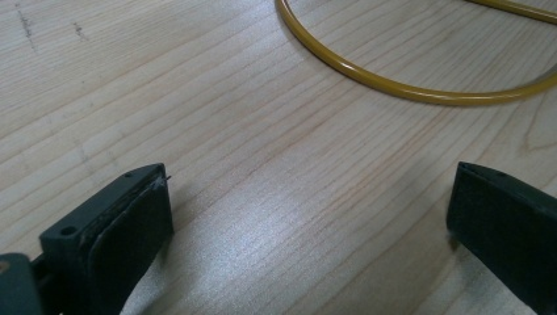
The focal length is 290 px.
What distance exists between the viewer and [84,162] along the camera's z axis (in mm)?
108

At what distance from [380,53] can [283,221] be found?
0.293 ft

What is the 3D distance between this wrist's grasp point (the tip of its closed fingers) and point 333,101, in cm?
3.4

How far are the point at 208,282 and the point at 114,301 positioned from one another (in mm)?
31

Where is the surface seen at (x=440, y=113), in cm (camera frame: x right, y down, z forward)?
(6.6, -1.8, 11.5)

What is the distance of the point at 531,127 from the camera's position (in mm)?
112

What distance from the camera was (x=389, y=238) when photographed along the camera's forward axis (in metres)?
0.094

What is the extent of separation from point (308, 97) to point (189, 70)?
0.179 feet

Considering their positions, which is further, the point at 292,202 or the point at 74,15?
the point at 74,15

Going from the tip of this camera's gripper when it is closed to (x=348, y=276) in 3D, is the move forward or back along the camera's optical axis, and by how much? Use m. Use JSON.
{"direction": "back", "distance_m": 0.024}

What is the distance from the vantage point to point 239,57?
0.131 meters

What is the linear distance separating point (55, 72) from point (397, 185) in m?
0.154

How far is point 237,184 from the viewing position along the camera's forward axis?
0.104 m

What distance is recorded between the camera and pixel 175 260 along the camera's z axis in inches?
3.64

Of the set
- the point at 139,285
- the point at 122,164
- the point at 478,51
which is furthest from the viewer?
the point at 478,51

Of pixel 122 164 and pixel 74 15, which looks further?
pixel 74 15

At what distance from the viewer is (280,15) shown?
14.3 centimetres

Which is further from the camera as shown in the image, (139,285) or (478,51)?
(478,51)

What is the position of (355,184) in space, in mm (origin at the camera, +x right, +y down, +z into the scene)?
(28, 10, 103)

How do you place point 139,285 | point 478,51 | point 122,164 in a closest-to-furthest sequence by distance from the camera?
1. point 139,285
2. point 122,164
3. point 478,51

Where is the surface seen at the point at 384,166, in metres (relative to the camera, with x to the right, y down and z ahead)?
(0.039, 0.003, 0.106)

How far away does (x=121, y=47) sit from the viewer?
0.134 metres

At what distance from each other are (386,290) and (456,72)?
3.85 inches

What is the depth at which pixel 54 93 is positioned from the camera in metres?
0.123

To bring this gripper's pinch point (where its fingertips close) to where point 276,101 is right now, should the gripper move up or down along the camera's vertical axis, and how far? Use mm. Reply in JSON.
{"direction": "up", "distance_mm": 31}

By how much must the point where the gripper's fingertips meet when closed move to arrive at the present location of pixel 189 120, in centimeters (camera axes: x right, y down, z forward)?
(-4.6, -2.3, 0.2)

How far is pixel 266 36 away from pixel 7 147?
0.117 metres
